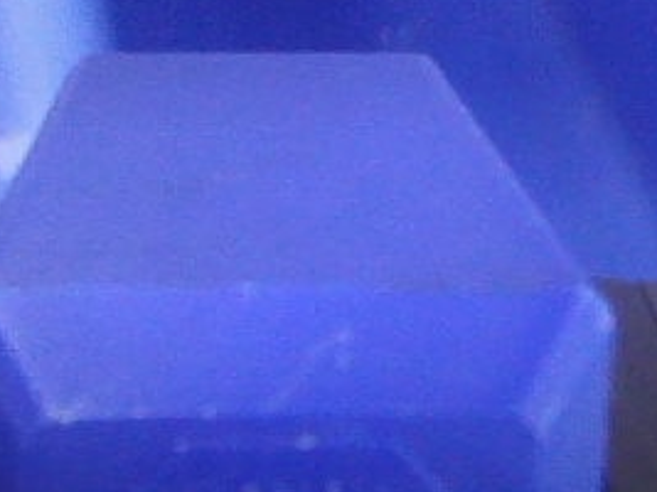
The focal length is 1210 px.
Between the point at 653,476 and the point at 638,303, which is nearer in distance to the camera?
the point at 653,476

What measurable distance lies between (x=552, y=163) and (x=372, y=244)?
1.350 feet

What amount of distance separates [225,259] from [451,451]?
1.9 cm

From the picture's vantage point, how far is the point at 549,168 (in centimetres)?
48.5

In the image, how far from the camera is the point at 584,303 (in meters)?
0.080

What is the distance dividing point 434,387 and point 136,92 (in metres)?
0.054

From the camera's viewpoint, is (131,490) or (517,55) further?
(517,55)

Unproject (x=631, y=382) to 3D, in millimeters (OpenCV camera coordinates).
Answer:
(23, 10, 98)

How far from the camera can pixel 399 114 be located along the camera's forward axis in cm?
11.0

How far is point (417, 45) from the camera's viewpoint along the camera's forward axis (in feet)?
1.679

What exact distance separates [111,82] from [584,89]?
1.326 feet

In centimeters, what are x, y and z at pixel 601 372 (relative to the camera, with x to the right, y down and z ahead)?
(1.7, 0.8, 8.0)

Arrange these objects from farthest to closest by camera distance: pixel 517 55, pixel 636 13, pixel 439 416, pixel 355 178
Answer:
pixel 517 55 → pixel 636 13 → pixel 355 178 → pixel 439 416

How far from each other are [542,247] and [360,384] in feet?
0.062

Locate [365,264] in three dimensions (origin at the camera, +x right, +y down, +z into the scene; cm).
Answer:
(0.2, 0.1, 8.1)

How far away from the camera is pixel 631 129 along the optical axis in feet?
1.562

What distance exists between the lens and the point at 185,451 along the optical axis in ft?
0.240

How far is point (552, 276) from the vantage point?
8.2cm

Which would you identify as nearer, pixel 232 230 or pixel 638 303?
pixel 232 230

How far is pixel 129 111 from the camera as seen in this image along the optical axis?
4.41 inches

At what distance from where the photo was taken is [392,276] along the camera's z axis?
8.0cm

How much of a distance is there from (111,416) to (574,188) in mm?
424

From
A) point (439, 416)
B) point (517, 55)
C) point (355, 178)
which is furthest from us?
point (517, 55)
